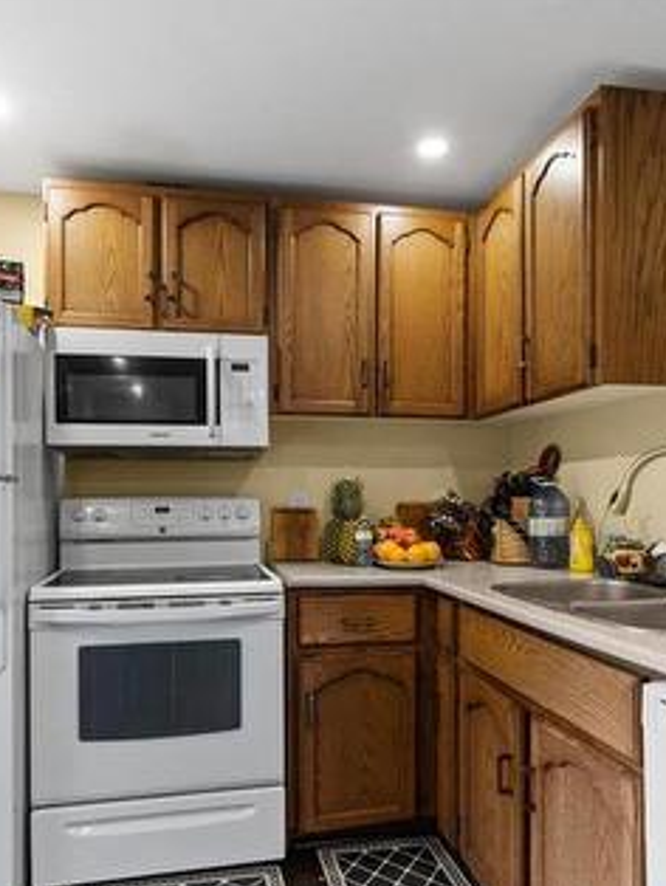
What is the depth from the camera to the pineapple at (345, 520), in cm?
255.5
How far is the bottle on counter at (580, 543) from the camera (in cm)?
205.1
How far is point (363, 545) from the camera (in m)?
2.334
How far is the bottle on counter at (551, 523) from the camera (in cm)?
218.8
